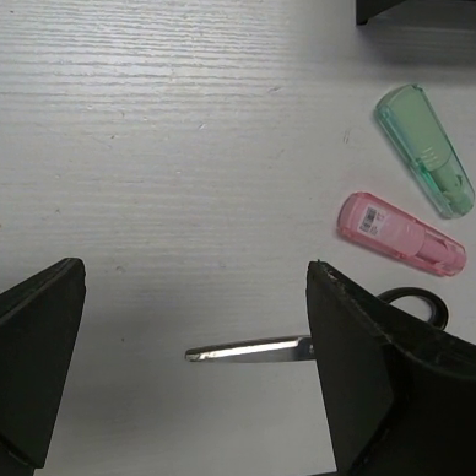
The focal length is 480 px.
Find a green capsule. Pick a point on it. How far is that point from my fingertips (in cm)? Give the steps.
Where the fingertips would meet: pixel (192, 271), depth: about 14.9 cm
Green capsule: pixel (422, 149), depth: about 26.6 cm
Ahead = object depth - fingertip depth = 26.6 - 14.9 = 11.7 cm
Right of the fingertips: about 12.3 cm
Down from the fingertips: about -5.4 cm
Straight-line distance = sqrt(ahead^2 + right^2 + down^2) = sqrt(11.7^2 + 12.3^2 + (-5.4)^2) = 17.8 cm
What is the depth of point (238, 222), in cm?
25.9
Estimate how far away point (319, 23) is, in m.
0.256
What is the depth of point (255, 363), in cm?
27.1
